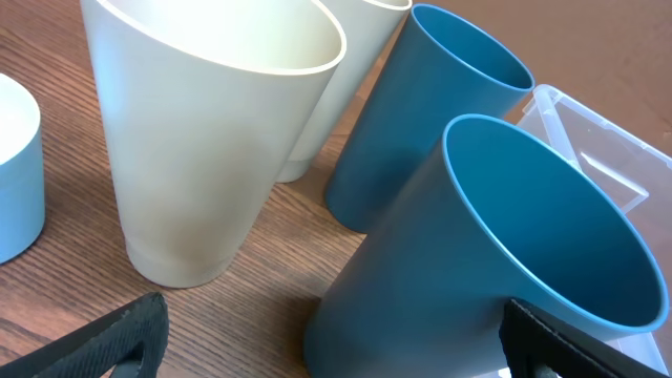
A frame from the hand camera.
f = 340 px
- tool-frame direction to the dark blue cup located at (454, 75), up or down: up
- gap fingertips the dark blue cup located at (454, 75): 5.9in
